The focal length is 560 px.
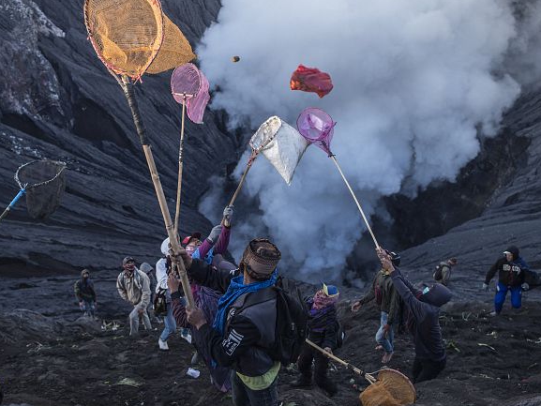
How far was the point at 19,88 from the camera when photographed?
16.9 m

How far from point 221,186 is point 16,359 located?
1655cm

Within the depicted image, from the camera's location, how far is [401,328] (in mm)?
5976

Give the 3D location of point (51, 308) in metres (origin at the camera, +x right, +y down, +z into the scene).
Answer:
(-4.54, 2.19, 11.50)

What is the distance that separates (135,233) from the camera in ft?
54.0

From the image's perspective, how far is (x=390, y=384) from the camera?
4.75m

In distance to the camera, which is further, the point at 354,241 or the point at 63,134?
the point at 354,241

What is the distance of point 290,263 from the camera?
2281cm

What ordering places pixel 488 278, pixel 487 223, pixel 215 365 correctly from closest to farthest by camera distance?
pixel 215 365 → pixel 488 278 → pixel 487 223

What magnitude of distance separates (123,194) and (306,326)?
15327mm

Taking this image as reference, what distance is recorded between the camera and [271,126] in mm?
6908

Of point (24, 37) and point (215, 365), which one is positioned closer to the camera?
point (215, 365)

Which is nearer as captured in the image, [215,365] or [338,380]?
[215,365]

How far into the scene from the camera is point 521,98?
21.7m

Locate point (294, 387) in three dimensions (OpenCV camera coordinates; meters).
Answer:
(0.23, 1.80, 5.50)

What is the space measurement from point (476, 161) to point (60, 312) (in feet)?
52.2

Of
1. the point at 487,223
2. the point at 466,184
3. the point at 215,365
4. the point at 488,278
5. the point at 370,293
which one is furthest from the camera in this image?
the point at 466,184

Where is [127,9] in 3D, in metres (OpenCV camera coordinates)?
(-0.95, -1.28, 3.64)

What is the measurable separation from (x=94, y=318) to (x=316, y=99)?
1749 cm

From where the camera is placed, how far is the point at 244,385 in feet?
10.7

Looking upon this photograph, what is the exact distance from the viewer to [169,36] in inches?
197

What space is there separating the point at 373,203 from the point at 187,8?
14.5 meters

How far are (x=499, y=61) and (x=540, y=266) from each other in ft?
41.1
